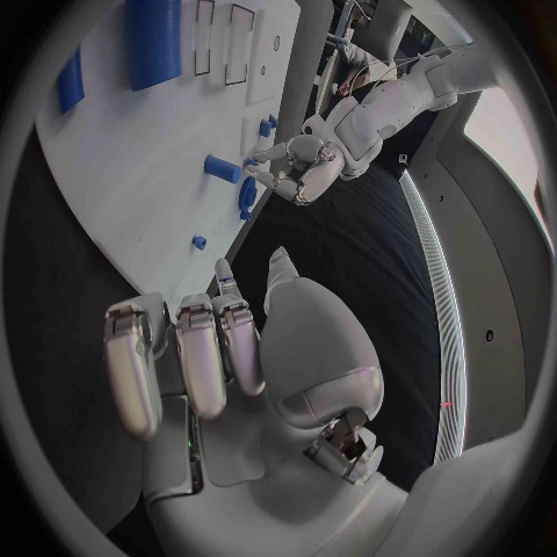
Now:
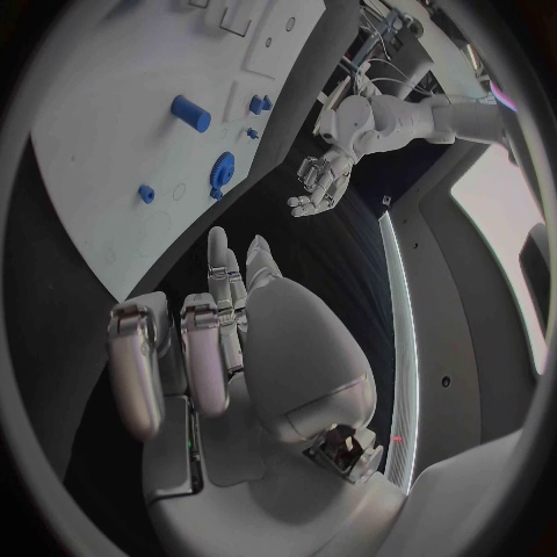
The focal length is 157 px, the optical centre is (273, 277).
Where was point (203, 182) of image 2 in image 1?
[234, 211]
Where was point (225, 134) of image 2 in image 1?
[244, 163]
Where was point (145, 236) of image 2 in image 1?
[199, 272]
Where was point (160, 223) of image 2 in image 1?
[208, 258]
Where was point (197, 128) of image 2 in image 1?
[232, 181]
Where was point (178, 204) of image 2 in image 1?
[219, 238]
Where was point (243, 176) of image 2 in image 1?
[262, 191]
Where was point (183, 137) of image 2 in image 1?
[216, 186]
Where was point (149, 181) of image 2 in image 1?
[199, 231]
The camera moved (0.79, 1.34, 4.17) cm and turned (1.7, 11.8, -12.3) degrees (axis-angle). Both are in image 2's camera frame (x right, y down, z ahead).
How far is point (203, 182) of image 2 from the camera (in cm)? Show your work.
In image 1: (234, 211)
Lens distortion: too large to triangulate
Estimated depth ≈ 23.2 cm
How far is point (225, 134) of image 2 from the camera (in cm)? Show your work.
In image 1: (244, 163)
Lens distortion: too large to triangulate
Estimated depth ≈ 20.0 cm
